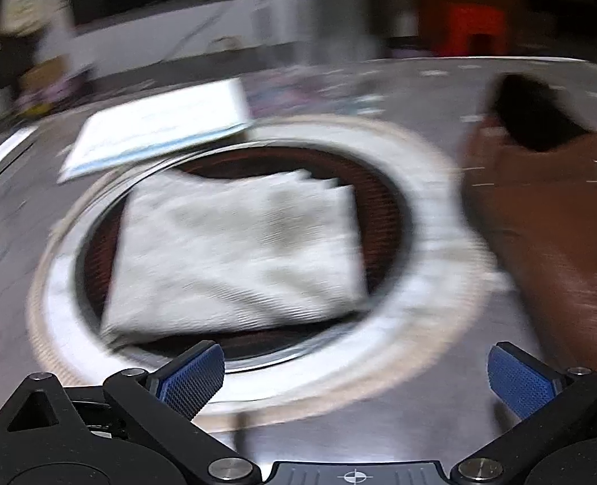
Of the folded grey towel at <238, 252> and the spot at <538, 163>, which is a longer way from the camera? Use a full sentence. Between the spot at <538, 163> and the folded grey towel at <238, 252>, the one that lies farther from the camera is the folded grey towel at <238, 252>.
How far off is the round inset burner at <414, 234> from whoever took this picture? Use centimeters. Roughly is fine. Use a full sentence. In camera coordinates, the round inset burner at <414, 234> has a depth of 26 centimeters.
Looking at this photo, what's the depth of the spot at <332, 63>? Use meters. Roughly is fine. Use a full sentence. In camera coordinates, the spot at <332, 63> has a depth of 0.43 meters.
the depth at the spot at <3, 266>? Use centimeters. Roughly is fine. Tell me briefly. The spot at <3, 266> sits 28 centimeters from the camera.
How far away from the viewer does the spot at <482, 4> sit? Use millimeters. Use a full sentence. Seen from the camera, the spot at <482, 4> lies at a depth of 2040 millimeters.
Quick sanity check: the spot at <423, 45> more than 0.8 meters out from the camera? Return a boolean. True
